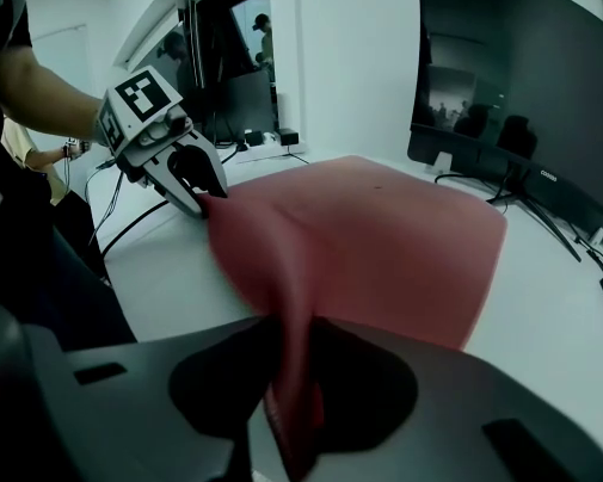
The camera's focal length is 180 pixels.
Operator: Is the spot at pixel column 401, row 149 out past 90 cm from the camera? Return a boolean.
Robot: False
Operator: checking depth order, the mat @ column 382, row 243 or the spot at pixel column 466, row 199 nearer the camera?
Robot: mat @ column 382, row 243
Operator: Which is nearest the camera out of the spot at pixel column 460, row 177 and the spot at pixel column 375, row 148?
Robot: spot at pixel column 460, row 177
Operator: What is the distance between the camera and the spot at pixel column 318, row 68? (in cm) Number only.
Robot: 44.6
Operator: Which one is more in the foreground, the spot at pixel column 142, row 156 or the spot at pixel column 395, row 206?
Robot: spot at pixel column 142, row 156
